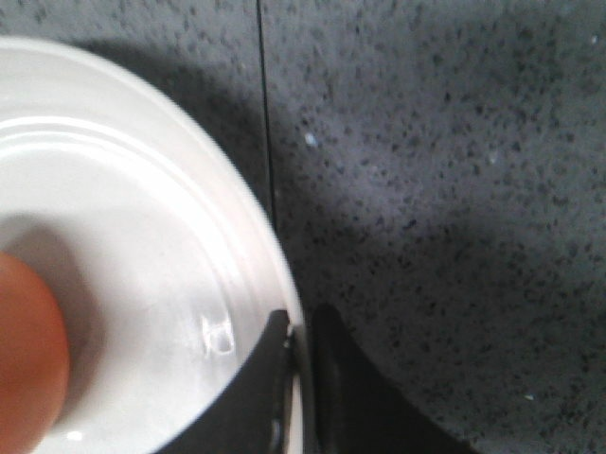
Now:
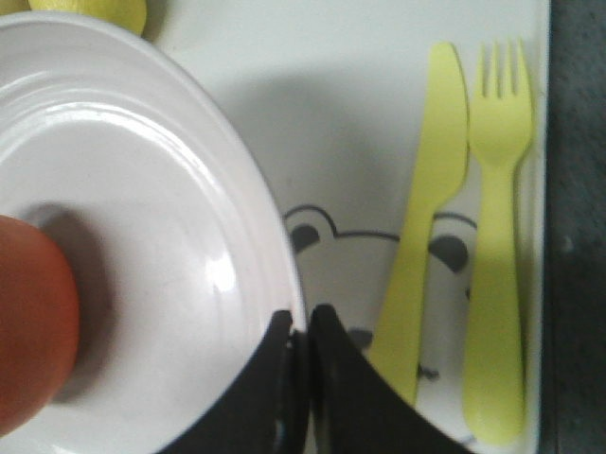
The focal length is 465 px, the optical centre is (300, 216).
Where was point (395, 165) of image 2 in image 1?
out of view
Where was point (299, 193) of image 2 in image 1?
out of view
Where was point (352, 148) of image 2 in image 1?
out of view
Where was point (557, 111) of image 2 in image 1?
out of view
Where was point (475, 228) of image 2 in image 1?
out of view
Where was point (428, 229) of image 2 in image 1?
out of view
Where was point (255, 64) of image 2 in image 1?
out of view
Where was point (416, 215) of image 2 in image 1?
out of view
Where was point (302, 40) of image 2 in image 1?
out of view
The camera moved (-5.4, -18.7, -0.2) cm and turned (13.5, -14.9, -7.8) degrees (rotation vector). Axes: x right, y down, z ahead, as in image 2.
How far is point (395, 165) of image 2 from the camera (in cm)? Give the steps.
Same point in image 1: out of view, so can't triangulate
Depth by eye ≈ 22.7 cm
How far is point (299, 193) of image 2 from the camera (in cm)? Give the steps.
Same point in image 1: out of view, so can't triangulate
Depth by eye ≈ 24.4 cm
